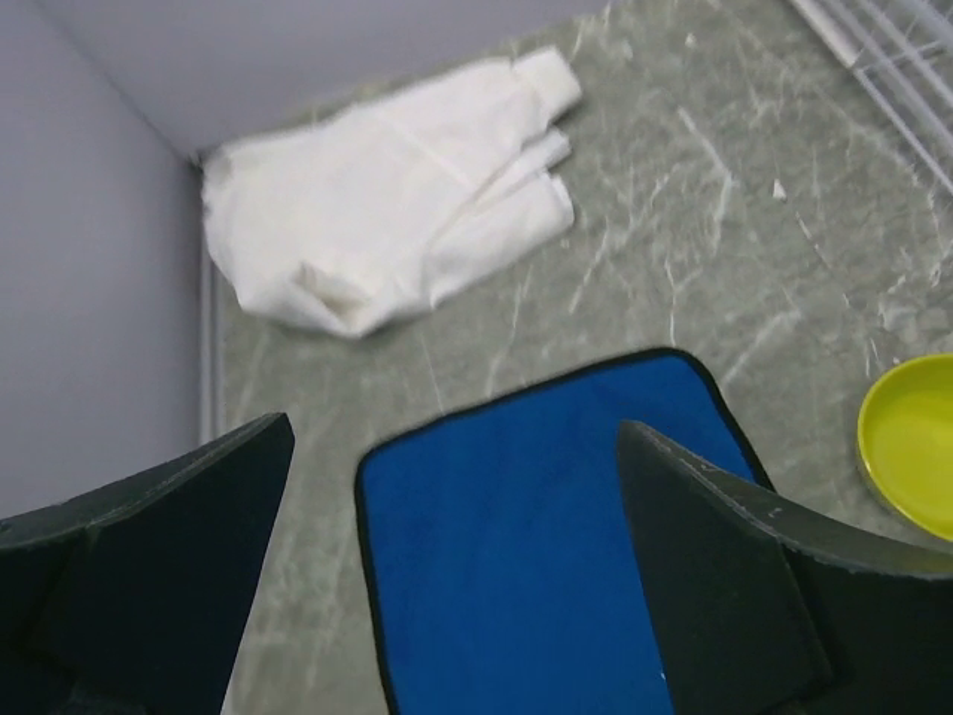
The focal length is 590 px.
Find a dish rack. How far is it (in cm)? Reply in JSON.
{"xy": [895, 43], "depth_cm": 49.6}
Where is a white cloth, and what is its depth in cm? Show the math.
Pixel: (349, 222)
Edge pixels: (217, 265), (568, 149)
Apparent size = sqrt((568 - 217)^2 + (265 - 149)^2) = 370 px
Actual size: about 34.0 cm
Distance = focal length * actual size / apparent size = 590 * 34.0 / 370 = 54.2 cm
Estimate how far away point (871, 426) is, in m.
0.37
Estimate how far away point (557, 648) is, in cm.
37.3
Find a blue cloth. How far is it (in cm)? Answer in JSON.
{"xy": [508, 602], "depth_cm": 39.0}
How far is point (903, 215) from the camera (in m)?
0.44
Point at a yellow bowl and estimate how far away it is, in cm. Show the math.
Pixel: (904, 425)
Edge pixels: (905, 362), (905, 516)
Apparent size = 516 - 362 = 154 px
Actual size: about 9.5 cm
Distance = focal length * actual size / apparent size = 590 * 9.5 / 154 = 36.4 cm
